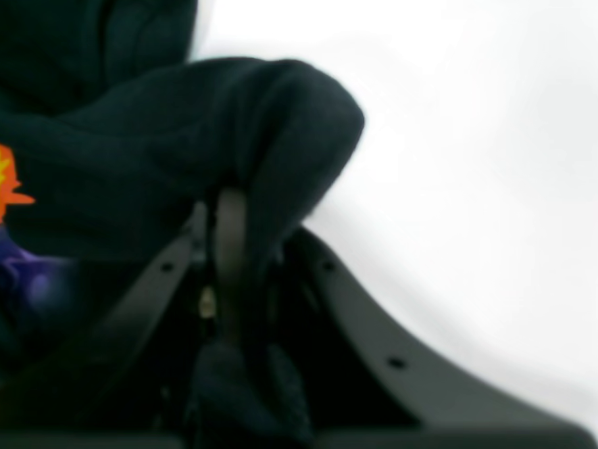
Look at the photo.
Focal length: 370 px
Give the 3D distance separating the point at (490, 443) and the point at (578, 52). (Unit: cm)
15.7cm.
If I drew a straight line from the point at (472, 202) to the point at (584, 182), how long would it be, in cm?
3.7cm.
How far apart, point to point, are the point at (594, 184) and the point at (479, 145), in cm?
4.1cm.
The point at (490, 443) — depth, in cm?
3.9cm.
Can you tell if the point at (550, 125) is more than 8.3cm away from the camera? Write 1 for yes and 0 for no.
1
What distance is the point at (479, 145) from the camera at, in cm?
15.9cm.
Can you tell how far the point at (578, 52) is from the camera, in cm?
14.7cm.
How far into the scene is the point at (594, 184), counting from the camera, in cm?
15.2cm.
